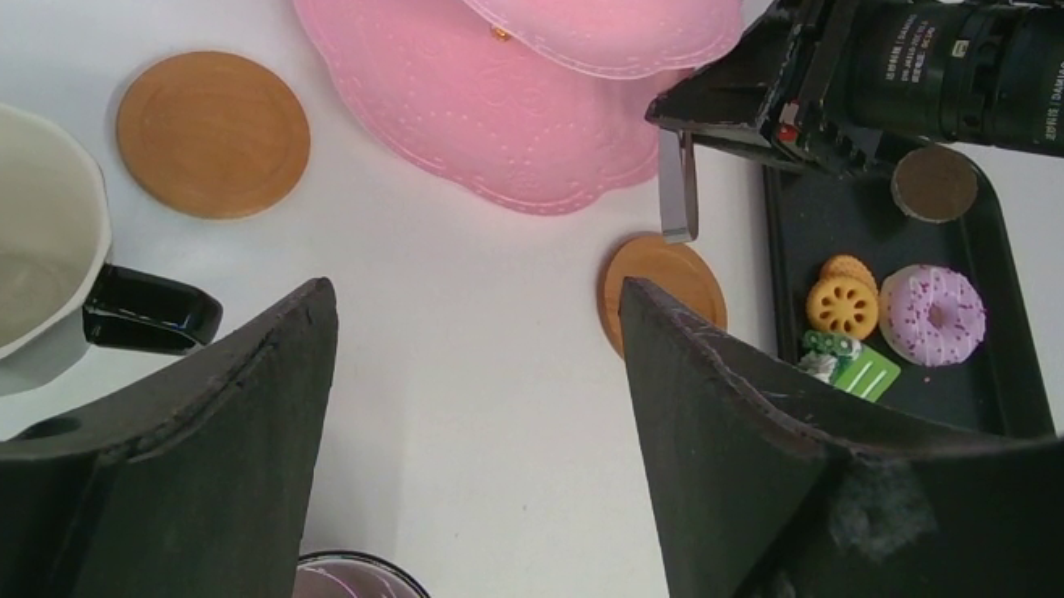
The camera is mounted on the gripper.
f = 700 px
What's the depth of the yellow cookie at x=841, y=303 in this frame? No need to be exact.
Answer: Approximately 45 cm
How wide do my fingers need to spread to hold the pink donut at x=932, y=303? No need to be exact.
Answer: Approximately 7 cm
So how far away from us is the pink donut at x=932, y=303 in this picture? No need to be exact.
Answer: Approximately 47 cm
